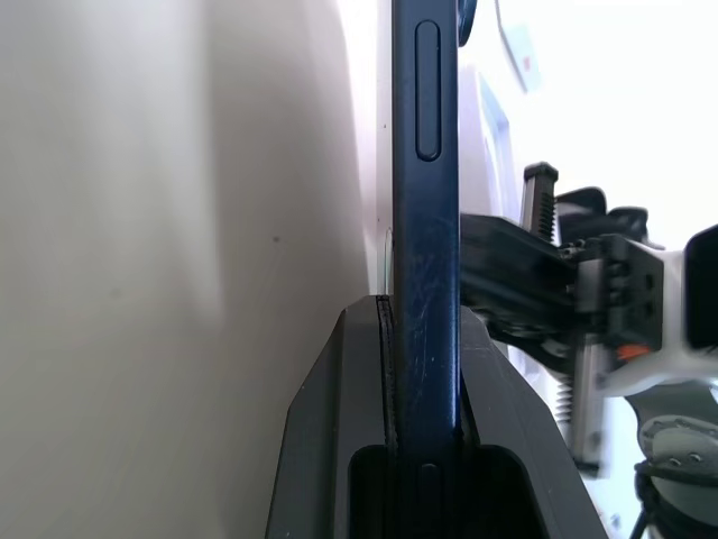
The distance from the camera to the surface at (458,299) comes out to 6 cm.
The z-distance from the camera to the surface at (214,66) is 10 cm.
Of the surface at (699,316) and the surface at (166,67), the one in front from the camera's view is the surface at (166,67).
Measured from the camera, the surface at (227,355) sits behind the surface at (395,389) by 3 cm.
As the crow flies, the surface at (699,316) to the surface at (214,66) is 16 cm.
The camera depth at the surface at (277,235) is 11 cm.
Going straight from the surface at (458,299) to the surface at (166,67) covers 7 cm.
